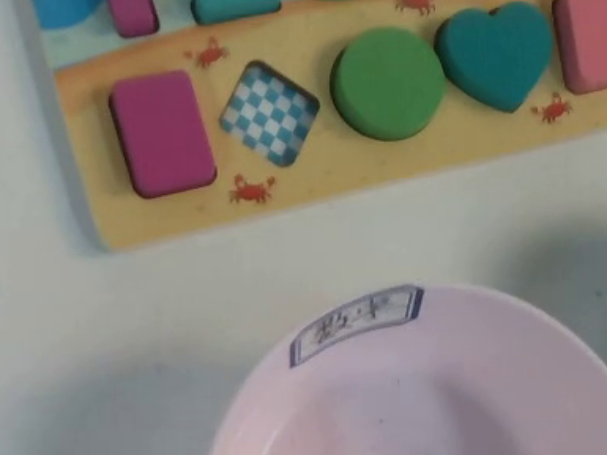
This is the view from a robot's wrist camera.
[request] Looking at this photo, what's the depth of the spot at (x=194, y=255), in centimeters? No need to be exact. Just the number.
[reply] 29
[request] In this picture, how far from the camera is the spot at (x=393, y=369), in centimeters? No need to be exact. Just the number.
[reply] 28
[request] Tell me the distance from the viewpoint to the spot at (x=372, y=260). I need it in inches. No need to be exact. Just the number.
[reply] 12
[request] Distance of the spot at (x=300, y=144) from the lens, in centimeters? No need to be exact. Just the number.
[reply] 30
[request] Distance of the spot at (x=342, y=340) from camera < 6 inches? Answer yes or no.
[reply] no
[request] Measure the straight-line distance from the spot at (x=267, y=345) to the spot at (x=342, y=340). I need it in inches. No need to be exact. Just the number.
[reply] 1
